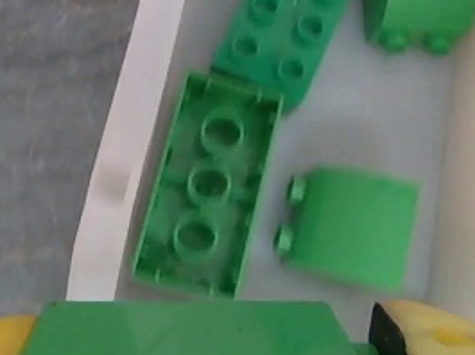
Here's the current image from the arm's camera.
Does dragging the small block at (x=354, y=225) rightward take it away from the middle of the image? Yes.
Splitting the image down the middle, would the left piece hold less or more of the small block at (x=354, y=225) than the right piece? Less.
